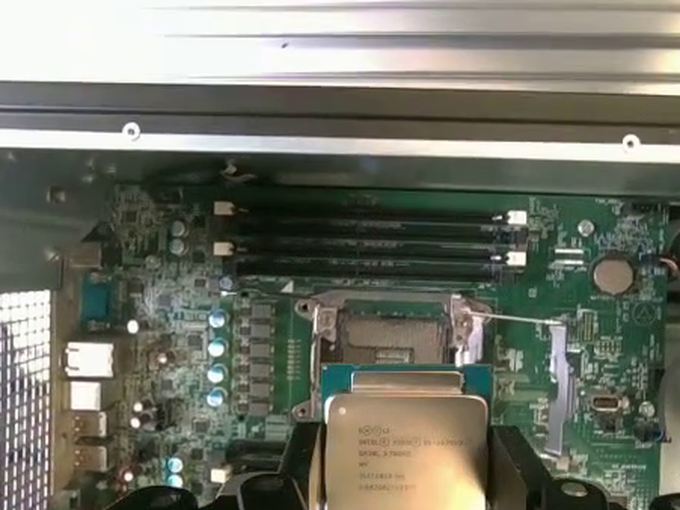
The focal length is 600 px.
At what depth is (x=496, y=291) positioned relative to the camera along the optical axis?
1.021 ft

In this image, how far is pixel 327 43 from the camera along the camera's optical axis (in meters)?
0.333

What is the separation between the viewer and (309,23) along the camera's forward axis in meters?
0.335

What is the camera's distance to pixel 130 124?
0.555ft

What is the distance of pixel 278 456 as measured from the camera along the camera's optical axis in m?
0.311

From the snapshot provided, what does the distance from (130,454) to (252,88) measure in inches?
9.14

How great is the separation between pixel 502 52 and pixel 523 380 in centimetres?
17.9

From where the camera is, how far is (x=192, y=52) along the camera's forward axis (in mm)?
339

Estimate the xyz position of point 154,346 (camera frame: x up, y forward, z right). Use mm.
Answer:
(-49, 321, -100)

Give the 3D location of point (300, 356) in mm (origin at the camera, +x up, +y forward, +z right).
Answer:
(-54, 315, -21)

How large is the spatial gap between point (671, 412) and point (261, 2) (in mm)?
319

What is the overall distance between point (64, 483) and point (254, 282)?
13.7 cm

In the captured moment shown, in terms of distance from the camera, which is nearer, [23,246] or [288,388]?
[23,246]

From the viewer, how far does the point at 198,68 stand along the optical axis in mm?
339

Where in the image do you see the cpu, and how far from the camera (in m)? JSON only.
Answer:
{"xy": [404, 465], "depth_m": 0.140}

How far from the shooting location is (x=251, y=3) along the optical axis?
33.8cm

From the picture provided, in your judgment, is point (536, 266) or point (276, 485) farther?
point (536, 266)
